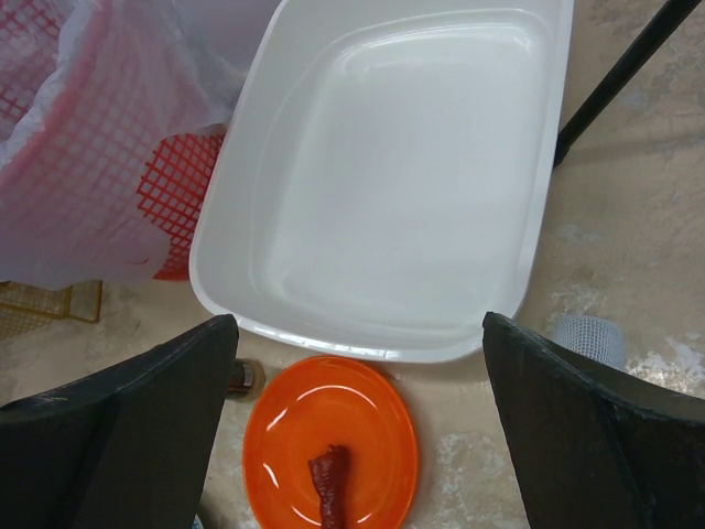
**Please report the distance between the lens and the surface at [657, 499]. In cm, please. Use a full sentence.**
Relative to the camera, the surface at [657, 499] sits at a depth of 6.4 cm.

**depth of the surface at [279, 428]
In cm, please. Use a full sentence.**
Looking through the camera, the surface at [279, 428] is about 36.4 cm away.

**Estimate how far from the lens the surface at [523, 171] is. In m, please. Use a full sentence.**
The surface at [523, 171] has a depth from the camera of 0.354 m.

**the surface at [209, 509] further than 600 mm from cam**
no

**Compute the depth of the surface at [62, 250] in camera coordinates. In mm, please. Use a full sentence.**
Seen from the camera, the surface at [62, 250] lies at a depth of 298 mm.

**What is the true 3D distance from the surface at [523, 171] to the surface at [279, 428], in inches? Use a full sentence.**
Measured point to point, the surface at [523, 171] and the surface at [279, 428] are 11.6 in apart.

